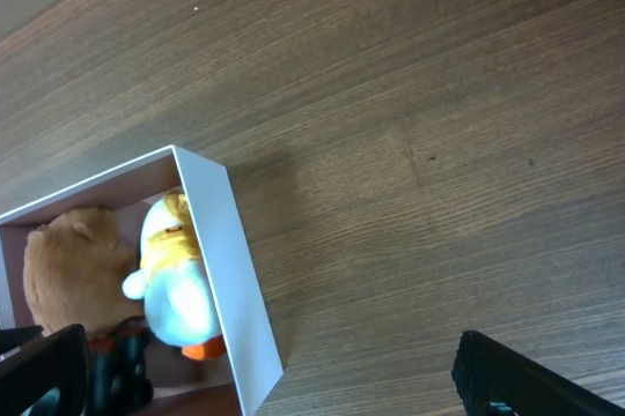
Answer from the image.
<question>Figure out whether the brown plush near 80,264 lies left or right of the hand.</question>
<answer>Relative to the gripper, the brown plush near 80,264 is on the left.</answer>
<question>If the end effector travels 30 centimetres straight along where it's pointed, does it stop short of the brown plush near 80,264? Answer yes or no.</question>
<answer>no</answer>
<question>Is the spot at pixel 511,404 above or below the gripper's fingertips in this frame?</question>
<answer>In the frame, the spot at pixel 511,404 is below the gripper's fingertips.</answer>
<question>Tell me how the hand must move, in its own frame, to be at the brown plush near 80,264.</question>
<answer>The fingertips will meet the brown plush near 80,264 after a gripper-frame move of 15.6 centimetres left, 9.1 centimetres down and 17.4 centimetres forward.</answer>
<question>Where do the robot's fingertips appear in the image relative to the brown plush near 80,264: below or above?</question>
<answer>In the image, the robot's fingertips are below the brown plush near 80,264.</answer>
